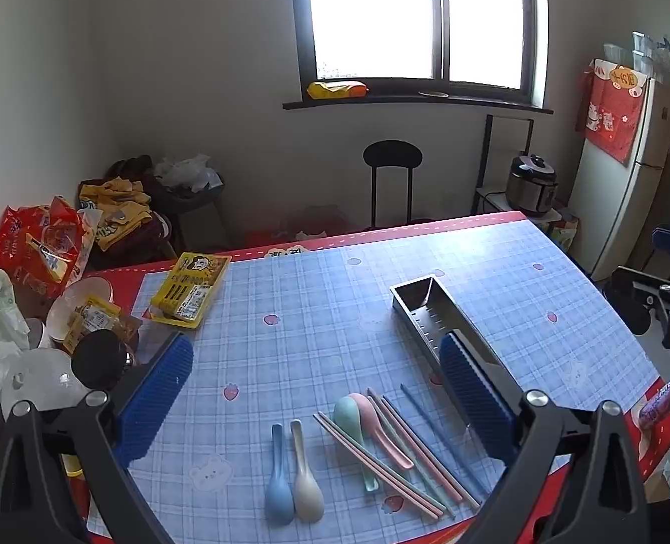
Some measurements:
Tell me the distance from the viewpoint to point x=337, y=309. Answer in feet. -> 1.9 feet
Find the distance between point x=225, y=53 and the camera. Answer in feet. -> 3.1 feet
Point x=280, y=168 — depth, in feet? -> 4.3 feet
What's the spatial distance between point x=337, y=309 and point x=266, y=159, in feet? -> 3.1 feet
What's the distance to point x=327, y=167 from the camera position, in feet? -> 4.5 feet
So is point x=477, y=84 further from the camera than 3 feet, would you say? Answer yes or no. -> Yes
How far into the scene is point x=266, y=159, counting from the camera, in feet? -> 4.2 feet
How far is point x=280, y=168 located from point x=477, y=84, in feet? -> 3.9 feet
